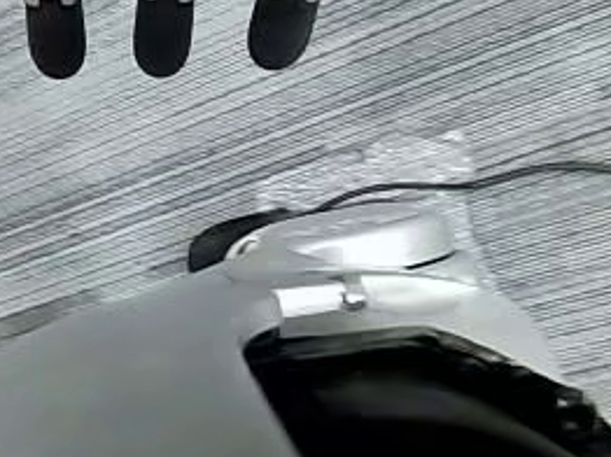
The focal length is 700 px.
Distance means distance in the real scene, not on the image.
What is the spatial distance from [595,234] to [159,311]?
58.9 cm

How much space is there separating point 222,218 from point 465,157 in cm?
22.4

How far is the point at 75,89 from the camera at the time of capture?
0.70m

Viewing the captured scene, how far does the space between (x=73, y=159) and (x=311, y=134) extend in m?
0.24

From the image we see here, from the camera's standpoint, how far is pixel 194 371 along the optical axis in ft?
0.38

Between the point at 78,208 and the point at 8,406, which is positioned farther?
the point at 78,208

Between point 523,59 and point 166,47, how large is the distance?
0.57 metres

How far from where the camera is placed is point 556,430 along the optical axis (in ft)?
0.62

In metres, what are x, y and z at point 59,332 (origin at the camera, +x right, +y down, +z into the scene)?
(-0.052, 0.023, 0.145)

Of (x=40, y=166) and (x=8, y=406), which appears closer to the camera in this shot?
(x=8, y=406)

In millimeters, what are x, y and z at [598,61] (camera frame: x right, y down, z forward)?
(241, -143, 689)

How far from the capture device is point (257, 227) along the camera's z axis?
70.0 centimetres

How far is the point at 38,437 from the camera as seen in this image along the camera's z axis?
97 millimetres

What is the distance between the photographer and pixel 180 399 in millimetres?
106

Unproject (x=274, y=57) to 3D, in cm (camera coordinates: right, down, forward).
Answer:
(-0.8, -4.0, 16.9)

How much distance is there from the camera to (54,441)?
0.317ft

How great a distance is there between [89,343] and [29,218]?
0.63 meters

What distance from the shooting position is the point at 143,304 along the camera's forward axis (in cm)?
18.2

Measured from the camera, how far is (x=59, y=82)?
0.70 m

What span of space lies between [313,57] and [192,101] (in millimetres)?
122
